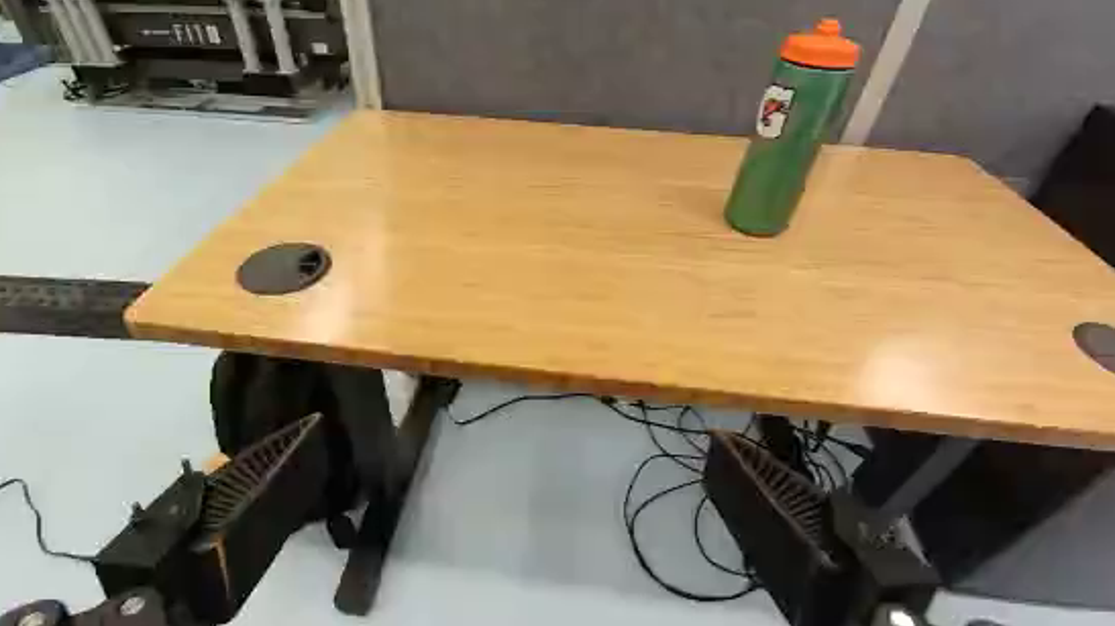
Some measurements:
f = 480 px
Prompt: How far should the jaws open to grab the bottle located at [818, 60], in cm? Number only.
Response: 6.5

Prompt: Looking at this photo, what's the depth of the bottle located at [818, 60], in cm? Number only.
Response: 45.1

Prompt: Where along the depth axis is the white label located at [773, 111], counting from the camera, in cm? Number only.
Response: 49.8

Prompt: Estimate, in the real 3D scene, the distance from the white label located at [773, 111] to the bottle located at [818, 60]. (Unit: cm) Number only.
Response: 5.7

